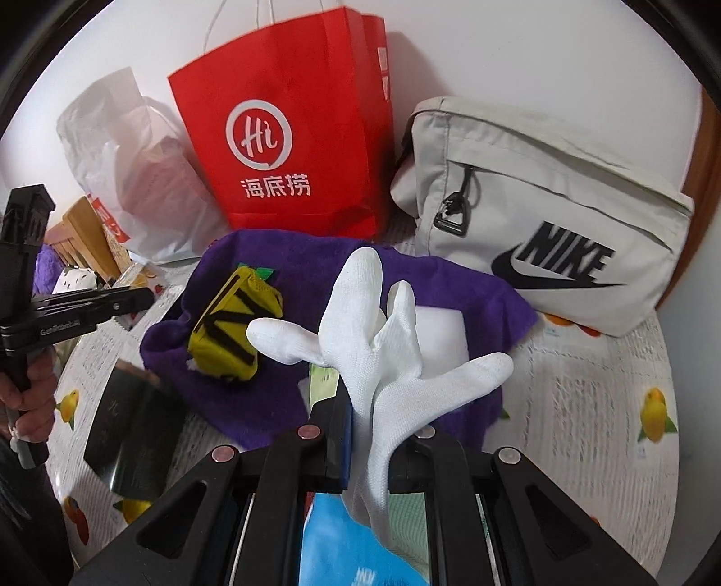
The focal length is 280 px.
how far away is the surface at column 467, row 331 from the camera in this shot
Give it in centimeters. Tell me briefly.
Approximately 22.2 cm.
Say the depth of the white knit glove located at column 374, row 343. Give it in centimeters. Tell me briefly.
Estimated at 10.6 cm.
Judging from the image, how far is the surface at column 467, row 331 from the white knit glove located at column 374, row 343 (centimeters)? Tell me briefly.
approx 14.1 cm
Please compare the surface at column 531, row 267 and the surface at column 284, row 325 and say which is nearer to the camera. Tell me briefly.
The surface at column 284, row 325, by the look of it.
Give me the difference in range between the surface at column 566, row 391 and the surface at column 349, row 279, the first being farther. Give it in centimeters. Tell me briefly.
It's 7.2 cm farther away.
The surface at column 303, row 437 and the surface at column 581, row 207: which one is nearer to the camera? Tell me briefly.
The surface at column 303, row 437 is nearer the lens.
